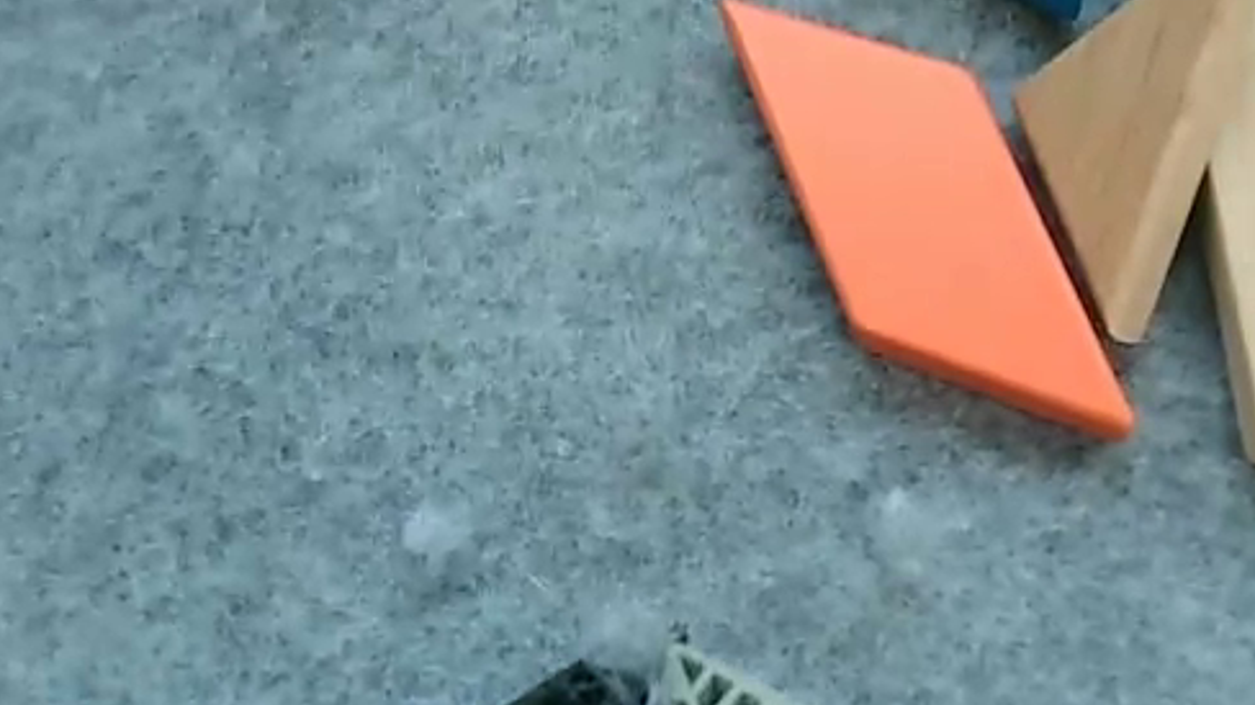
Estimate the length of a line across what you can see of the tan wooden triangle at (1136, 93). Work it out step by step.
Actual size ≈ 2.2 cm
Opposite edges: (1054, 60), (1223, 129)
Apparent size = √((1223 − 1054)² + (129 − 60)²) = 183 px
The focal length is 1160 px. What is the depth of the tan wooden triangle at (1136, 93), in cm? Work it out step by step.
Distance from the camera = focal length × actual size / apparent size = 1160 × 2.2 / 183 = 13.9 cm
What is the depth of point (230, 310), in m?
0.171
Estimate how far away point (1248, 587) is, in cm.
13.6
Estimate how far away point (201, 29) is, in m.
0.180
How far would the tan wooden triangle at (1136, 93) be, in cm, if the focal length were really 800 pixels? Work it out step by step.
Distance from the camera = focal length × actual size / apparent size = 800 × 2.2 / 183 = 9.6 cm
